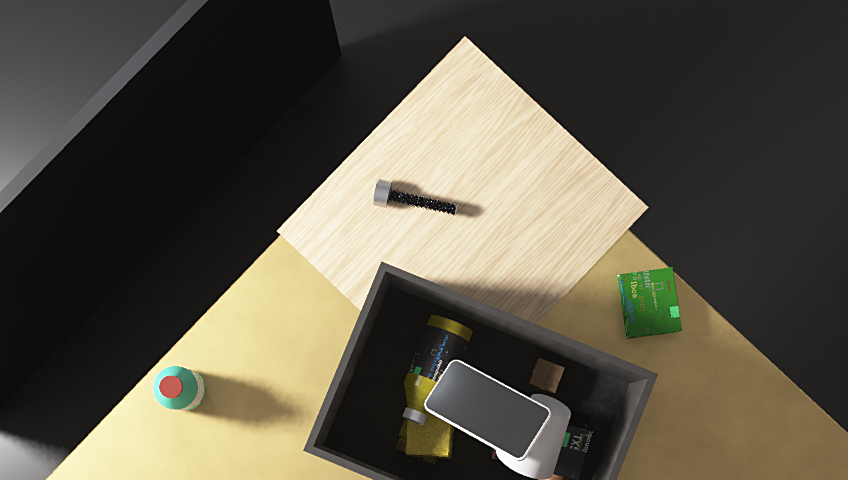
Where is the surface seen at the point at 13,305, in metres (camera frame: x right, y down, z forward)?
(-0.649, 0.104, 2.893)

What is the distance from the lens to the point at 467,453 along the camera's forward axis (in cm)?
252.7

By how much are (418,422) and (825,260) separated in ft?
4.311

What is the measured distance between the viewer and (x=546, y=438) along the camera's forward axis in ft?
7.631

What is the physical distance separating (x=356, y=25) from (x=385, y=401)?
115.7 cm

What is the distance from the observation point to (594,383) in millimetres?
2537

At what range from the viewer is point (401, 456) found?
2.527 metres

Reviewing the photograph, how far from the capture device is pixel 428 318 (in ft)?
8.358

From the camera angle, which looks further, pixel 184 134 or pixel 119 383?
pixel 119 383

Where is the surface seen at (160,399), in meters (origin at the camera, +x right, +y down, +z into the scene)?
(-0.351, 0.212, 2.436)

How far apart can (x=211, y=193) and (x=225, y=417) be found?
0.995 metres

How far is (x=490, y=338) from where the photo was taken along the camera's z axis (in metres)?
2.544

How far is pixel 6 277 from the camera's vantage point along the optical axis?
272.5 centimetres

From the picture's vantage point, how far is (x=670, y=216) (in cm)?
345.8

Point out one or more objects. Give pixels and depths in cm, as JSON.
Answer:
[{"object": "box", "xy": [649, 303], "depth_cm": 252.3}, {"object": "bottle", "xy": [179, 388], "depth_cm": 240.4}]

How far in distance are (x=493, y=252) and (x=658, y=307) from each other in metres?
0.241

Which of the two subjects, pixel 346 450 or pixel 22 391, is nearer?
pixel 346 450

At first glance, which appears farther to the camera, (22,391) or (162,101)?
(22,391)
